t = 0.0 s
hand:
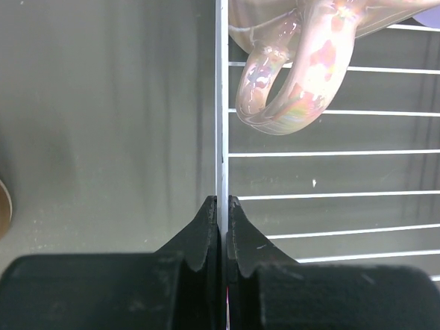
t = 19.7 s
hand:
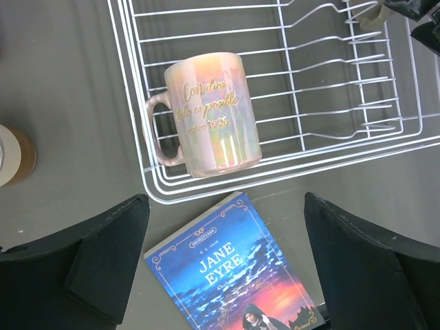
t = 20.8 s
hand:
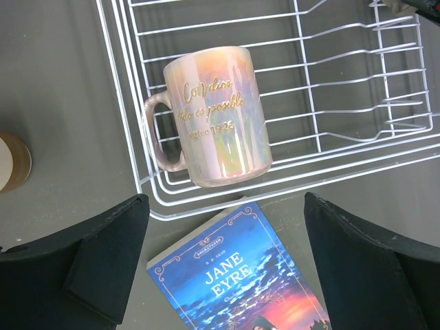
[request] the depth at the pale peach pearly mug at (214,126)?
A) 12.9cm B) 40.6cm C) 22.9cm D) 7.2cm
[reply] C
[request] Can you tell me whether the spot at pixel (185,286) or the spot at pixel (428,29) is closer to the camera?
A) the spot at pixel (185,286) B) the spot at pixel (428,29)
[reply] A
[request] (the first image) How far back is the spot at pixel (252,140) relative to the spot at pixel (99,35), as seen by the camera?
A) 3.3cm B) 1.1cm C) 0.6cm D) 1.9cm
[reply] A
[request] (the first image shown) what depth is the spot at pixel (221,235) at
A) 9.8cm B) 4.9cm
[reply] A
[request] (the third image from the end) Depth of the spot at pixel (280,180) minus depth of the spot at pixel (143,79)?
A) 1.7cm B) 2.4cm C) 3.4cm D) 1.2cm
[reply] C
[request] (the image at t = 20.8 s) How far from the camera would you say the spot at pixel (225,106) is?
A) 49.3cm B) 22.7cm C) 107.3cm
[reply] B
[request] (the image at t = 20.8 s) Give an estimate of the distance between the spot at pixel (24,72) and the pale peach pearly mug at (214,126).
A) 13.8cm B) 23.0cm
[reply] B
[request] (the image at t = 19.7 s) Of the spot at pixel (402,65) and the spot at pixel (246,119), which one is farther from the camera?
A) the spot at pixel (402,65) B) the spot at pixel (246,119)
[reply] A
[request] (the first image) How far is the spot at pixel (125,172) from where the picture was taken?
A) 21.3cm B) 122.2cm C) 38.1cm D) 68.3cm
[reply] A
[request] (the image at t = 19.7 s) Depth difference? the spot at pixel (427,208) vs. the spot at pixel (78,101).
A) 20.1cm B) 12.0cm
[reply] B
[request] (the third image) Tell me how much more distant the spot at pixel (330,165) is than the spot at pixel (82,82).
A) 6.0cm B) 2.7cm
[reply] A
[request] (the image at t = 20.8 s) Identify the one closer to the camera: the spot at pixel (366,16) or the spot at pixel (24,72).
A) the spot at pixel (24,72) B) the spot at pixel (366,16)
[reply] A
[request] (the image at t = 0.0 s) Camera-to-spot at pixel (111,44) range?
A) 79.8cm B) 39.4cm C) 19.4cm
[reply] C
